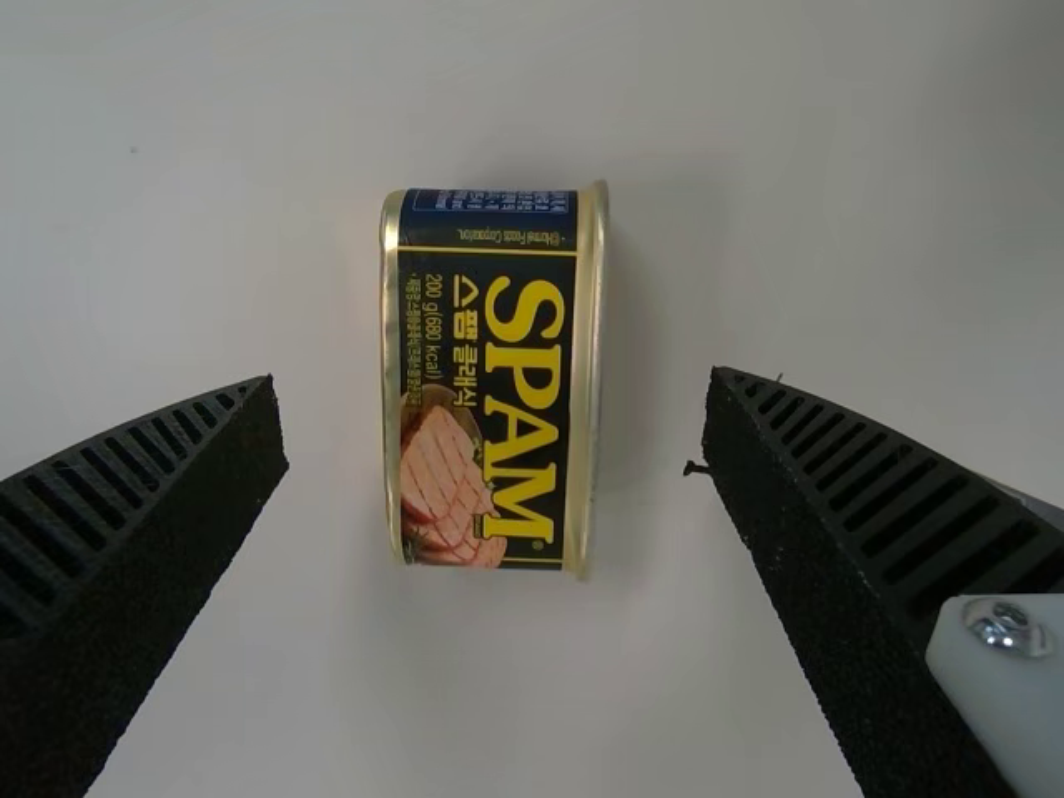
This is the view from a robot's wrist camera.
<question>How wide must the gripper open to fit around the can?</question>
<answer>About 2.0 in.</answer>
<question>Okay, and how long is the can?</question>
<answer>About 3.6 in.</answer>
<question>I'd like the distance from the camera to the can.</question>
<answer>About 5.8 in.</answer>
